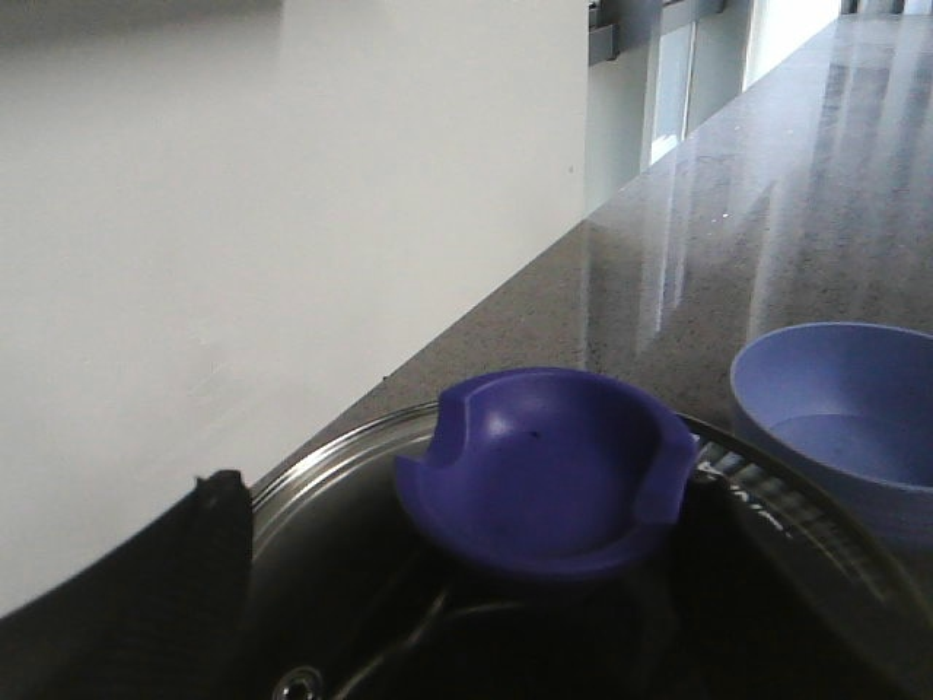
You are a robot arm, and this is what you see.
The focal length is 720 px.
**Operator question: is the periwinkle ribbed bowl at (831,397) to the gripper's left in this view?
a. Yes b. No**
b.

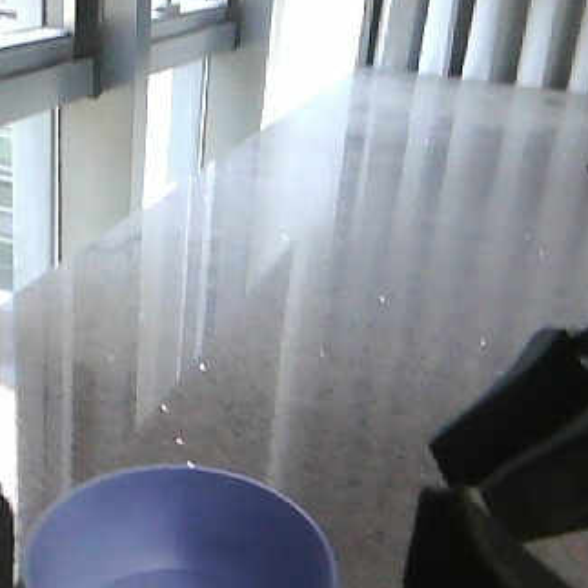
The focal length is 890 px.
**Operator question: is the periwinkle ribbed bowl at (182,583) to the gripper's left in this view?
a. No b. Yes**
b.

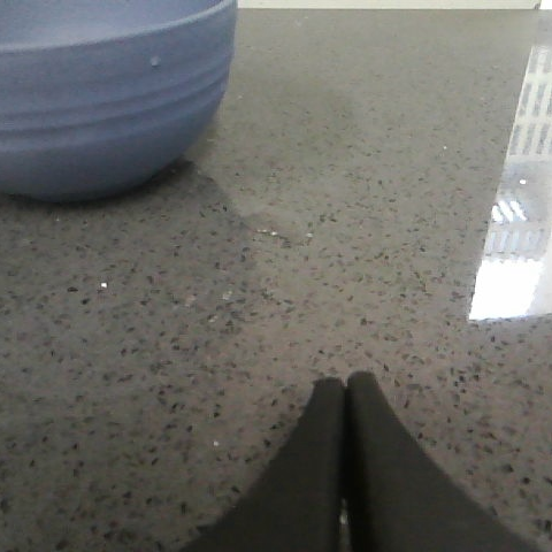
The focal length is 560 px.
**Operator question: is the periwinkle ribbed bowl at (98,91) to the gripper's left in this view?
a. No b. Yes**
b.

